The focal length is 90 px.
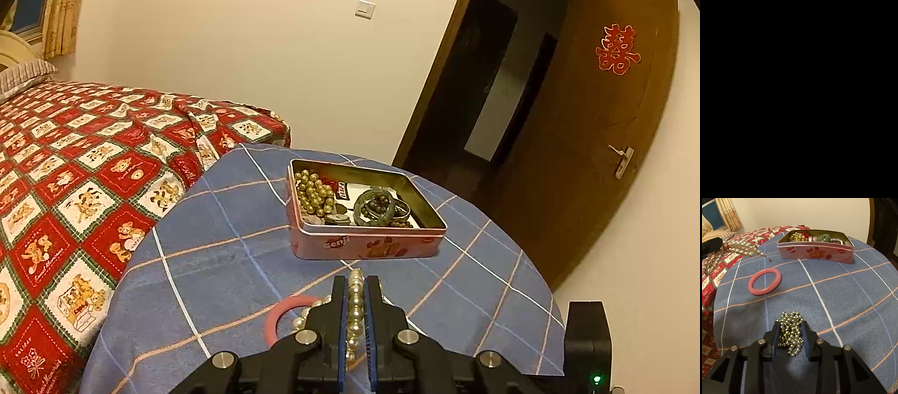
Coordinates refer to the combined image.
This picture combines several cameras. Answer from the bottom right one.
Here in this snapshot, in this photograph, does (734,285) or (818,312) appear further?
(734,285)

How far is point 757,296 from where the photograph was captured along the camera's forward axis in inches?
6.61

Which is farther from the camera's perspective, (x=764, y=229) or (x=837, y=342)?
(x=764, y=229)

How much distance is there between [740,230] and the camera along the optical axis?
145.3 cm

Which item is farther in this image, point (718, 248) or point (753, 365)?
point (718, 248)

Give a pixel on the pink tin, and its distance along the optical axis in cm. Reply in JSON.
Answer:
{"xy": [815, 249], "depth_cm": 20.1}

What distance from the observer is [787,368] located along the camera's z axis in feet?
0.285

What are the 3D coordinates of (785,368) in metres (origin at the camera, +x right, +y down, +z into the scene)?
(-0.016, 0.089, 0.086)

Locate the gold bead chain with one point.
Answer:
[792,331]

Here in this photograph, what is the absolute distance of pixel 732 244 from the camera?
0.084 meters

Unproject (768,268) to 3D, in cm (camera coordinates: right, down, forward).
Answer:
(-7.6, -7.0, 21.6)

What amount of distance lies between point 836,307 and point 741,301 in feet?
0.582

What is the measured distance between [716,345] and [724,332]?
0.117 feet

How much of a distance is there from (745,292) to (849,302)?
8.13 inches

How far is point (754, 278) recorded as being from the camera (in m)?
0.201

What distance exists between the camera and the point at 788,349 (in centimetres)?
10.1

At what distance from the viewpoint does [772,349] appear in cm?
6.5

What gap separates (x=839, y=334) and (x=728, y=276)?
1.021ft

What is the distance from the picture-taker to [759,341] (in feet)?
0.229
